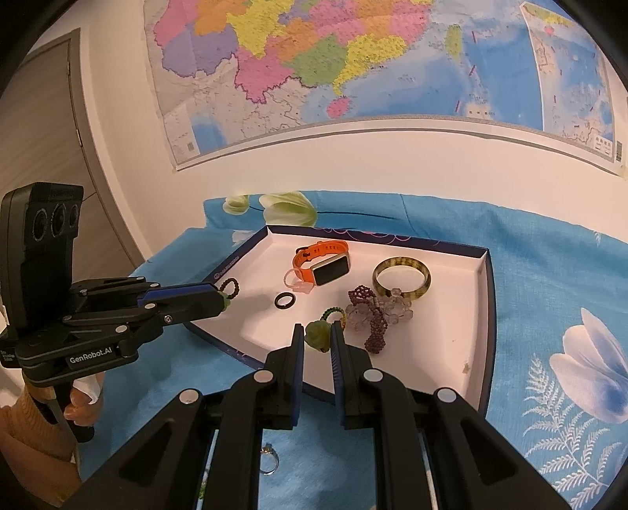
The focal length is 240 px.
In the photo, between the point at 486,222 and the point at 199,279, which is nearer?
the point at 486,222

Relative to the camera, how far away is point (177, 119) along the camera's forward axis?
428 millimetres

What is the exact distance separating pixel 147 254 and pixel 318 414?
4.541 feet

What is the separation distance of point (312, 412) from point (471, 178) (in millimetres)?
314

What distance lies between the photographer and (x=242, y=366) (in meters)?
0.200

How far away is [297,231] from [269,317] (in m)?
0.136

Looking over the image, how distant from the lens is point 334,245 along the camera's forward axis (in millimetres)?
294

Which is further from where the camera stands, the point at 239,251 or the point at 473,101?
the point at 239,251

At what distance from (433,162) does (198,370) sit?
1.193 ft

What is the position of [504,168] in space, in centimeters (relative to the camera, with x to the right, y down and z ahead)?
(23.6, -12.8, 21.0)

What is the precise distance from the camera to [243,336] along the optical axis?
0.744 ft

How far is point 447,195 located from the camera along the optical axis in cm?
27.7

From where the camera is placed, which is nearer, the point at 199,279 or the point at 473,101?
the point at 473,101

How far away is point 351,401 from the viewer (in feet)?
0.231

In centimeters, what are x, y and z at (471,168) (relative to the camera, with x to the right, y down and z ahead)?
(19.7, -13.1, 23.7)

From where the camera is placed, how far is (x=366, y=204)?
0.333 m

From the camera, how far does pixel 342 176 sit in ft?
1.135
